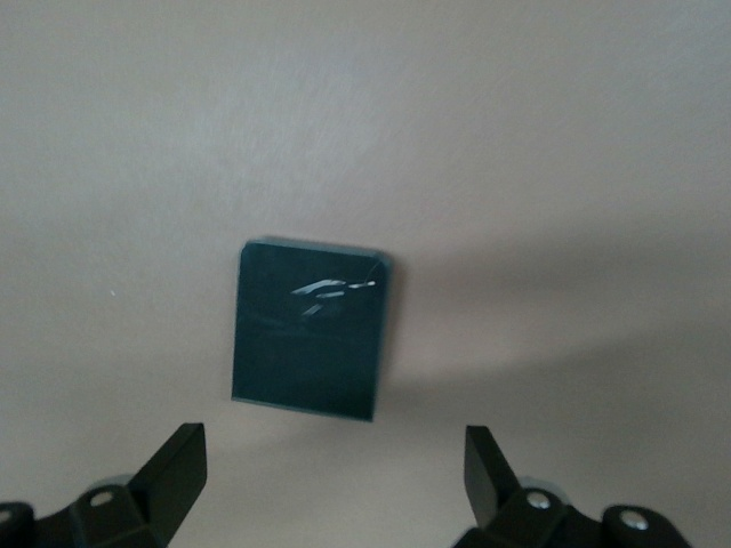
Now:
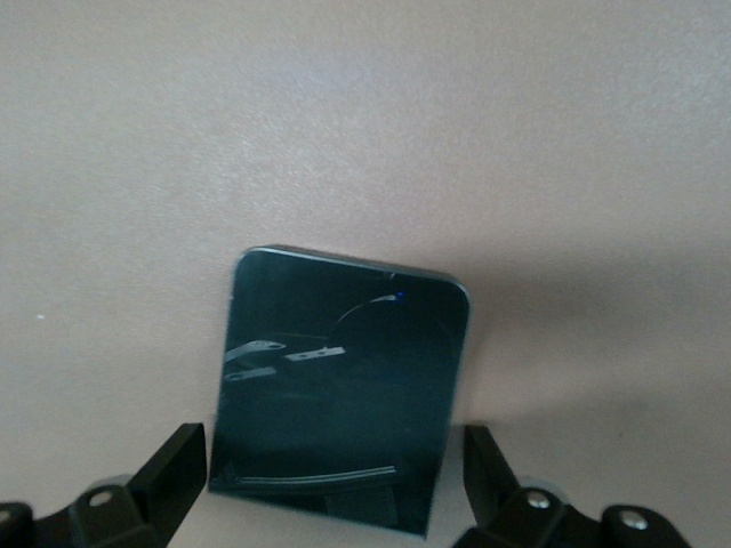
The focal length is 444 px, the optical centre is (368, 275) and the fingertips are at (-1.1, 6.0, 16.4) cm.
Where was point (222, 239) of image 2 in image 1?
[226, 234]
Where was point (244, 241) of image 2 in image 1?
[245, 234]
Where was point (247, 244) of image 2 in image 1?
[246, 237]
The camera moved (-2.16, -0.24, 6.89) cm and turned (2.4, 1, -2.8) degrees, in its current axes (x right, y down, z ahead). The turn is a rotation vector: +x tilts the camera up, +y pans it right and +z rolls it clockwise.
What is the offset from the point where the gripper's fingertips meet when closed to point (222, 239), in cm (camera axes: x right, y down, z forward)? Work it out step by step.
Same point in image 1: (226, 234)
Lens distortion: small
Corrected for the turn = (226, 234) rotated by (-2.4, -1, 2.8) degrees = (220, 245)
Shift in y = 245 - 239 = 6 px, too small to triangulate
Estimated depth ≈ 15.0 cm
Right of the camera = (x - centre x) * depth / focal length = (222 - 368) * 15.0 / 444 = -4.9 cm
Down from the camera = (y - centre y) * depth / focal length = (239 - 275) * 15.0 / 444 = -1.2 cm
From the fingertips = (right, down, depth) - fingertips = (-4.9, -1.2, 15.0) - (-1.1, 6.0, 16.4) = (-3.8, -7.2, -1.4) cm
Between the fingers? no
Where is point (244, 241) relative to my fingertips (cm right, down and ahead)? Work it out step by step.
Same point in image 1: (245, 234)
Lens distortion: small
Corrected for the turn = (245, 234) rotated by (-2.4, -1, 2.8) degrees = (239, 246)
Shift in x = 239 - 244 = -5 px, too small to triangulate
Estimated depth ≈ 15.0 cm
Right of the camera = (x - centre x) * depth / focal length = (244 - 368) * 15.0 / 444 = -4.2 cm
Down from the camera = (y - centre y) * depth / focal length = (241 - 275) * 15.0 / 444 = -1.1 cm
From the fingertips = (right, down, depth) - fingertips = (-4.2, -1.1, 15.0) - (-1.1, 6.0, 16.4) = (-3.1, -7.1, -1.4) cm
Between the fingers? no
